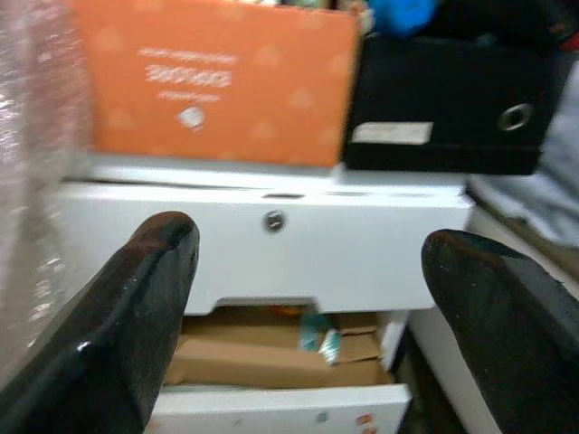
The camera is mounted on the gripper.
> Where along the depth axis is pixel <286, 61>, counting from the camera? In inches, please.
12.2
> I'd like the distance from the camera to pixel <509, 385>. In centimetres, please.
6.8
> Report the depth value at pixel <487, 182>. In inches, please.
19.0
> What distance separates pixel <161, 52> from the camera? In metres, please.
0.298
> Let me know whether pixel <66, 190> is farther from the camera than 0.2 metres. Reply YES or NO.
YES
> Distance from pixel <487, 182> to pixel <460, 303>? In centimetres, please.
45.8
